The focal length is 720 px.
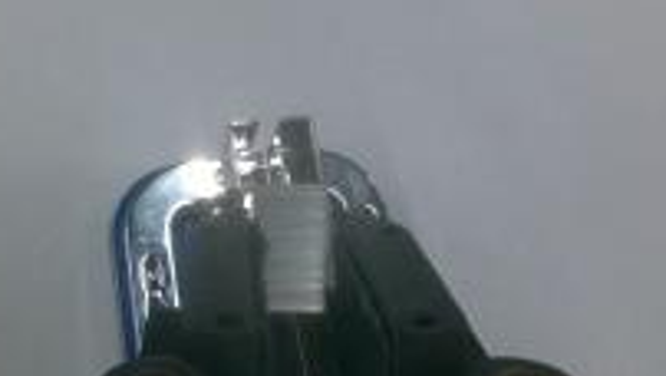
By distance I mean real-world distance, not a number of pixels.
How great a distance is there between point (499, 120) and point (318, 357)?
0.104m

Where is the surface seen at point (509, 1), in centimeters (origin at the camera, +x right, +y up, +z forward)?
(4.4, 4.8, 19.5)

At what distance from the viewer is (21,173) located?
0.150m

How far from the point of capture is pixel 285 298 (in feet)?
0.305

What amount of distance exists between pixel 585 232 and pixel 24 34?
13.9 cm

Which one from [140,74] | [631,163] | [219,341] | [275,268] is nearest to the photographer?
[219,341]

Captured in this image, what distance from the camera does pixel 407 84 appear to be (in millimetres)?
180

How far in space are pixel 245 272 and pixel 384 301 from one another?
1.7 cm

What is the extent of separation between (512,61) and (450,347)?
12.9cm

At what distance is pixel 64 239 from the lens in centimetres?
14.7

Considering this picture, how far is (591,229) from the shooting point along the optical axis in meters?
0.176

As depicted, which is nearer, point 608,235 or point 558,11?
point 608,235

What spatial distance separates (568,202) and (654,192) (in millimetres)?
22

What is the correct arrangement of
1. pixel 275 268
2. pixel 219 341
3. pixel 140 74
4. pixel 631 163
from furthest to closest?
pixel 631 163 > pixel 140 74 > pixel 275 268 > pixel 219 341

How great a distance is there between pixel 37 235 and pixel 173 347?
0.085m

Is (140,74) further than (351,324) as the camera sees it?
Yes

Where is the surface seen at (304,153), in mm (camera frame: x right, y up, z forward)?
(-4, 5, 100)

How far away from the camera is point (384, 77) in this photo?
179 mm

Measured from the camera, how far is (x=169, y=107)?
0.537 ft

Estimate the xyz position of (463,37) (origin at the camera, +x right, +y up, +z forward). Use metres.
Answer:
(0.032, 0.037, 0.188)

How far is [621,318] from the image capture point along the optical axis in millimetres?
170

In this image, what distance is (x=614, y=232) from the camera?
0.581ft

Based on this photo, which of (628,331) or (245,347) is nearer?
(245,347)
